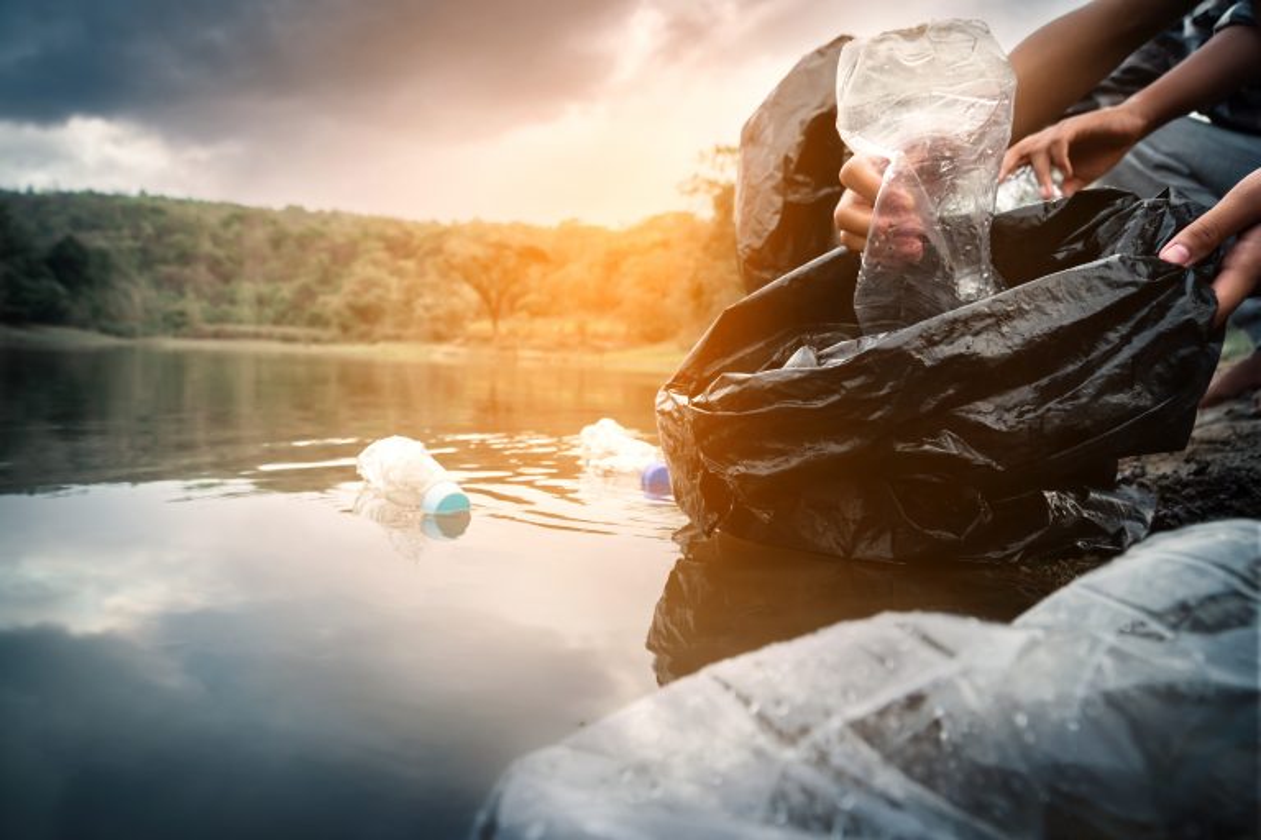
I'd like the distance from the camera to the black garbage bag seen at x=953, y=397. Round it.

~26 inches

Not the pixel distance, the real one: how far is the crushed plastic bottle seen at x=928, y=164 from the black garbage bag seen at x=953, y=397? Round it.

~9 inches

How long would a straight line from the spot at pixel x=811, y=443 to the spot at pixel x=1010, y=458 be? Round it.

~6 inches

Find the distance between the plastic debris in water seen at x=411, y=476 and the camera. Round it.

~36 inches

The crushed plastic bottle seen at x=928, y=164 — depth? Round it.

~30 inches

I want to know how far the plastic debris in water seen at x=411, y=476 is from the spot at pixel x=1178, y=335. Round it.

~28 inches

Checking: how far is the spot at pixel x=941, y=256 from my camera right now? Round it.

~29 inches

